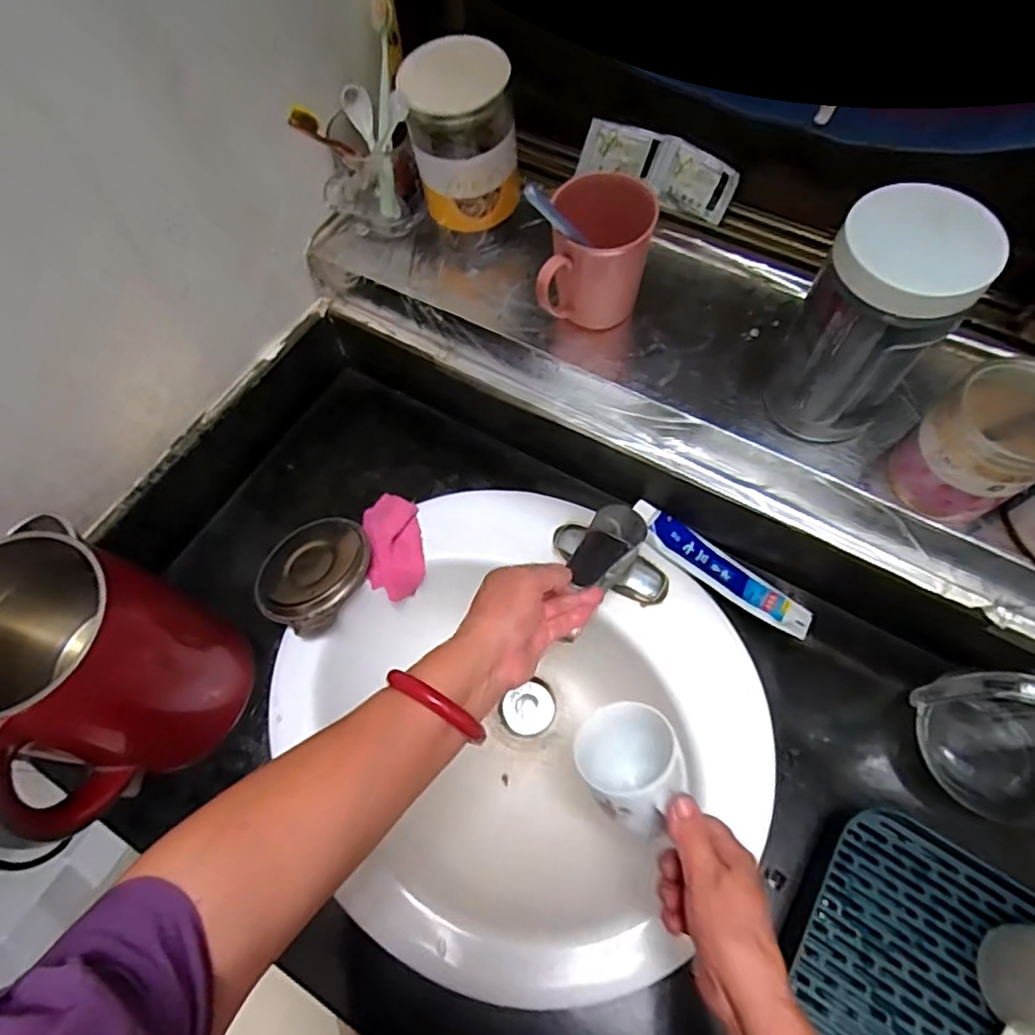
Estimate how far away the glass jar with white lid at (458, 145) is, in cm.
57.4
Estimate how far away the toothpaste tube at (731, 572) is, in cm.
64.3
